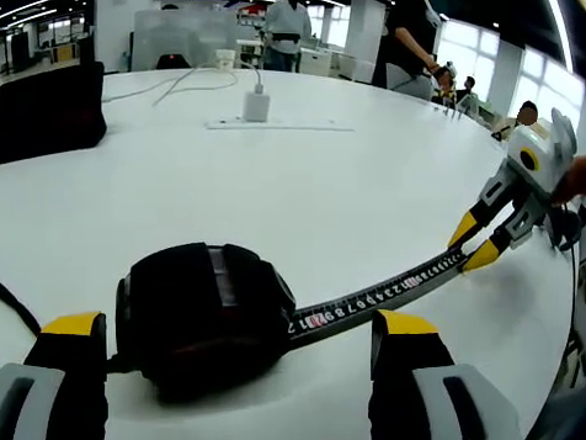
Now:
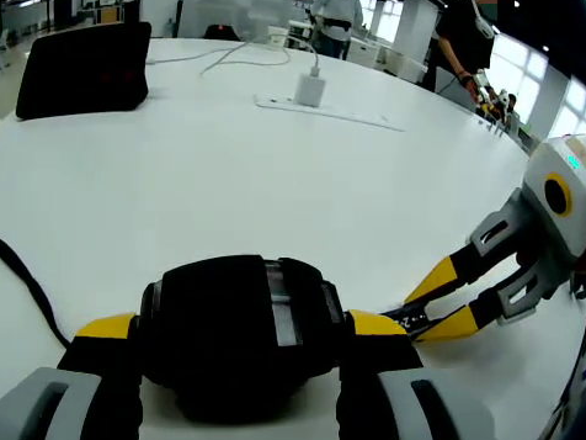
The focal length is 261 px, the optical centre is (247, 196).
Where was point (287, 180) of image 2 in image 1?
[239, 192]
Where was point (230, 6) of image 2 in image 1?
[180, 33]
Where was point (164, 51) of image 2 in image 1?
[118, 86]
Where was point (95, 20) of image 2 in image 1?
[52, 59]
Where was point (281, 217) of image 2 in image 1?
[235, 225]
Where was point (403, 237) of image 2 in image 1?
[356, 226]
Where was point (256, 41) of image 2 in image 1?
[206, 65]
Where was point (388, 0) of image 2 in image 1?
[335, 6]
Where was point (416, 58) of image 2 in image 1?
[368, 58]
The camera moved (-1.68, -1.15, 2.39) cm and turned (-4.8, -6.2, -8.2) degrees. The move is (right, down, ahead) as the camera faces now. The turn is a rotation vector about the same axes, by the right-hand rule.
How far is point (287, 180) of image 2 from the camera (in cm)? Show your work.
Match in image 1: (239, 192)
Lens distortion: small
Corrected for the turn = (239, 192) rotated by (4.8, 6.2, 8.2) degrees = (269, 171)
Parallax in x = 269 - 287 = -18 px
Pixels from centre = 269 - 247 = 22 px
Depth = (focal length * move right - pixels from centre * move ahead) / parallax = (261 * (-1.68) - 22 * 2.39) / (-18) = (-438.48 - 52.58) / (-18) = -491.06 / (-18) = 27.3 cm
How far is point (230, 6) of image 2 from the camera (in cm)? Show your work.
Match in image 1: (180, 33)
Lens distortion: too large to triangulate
Depth: about 85.0 cm
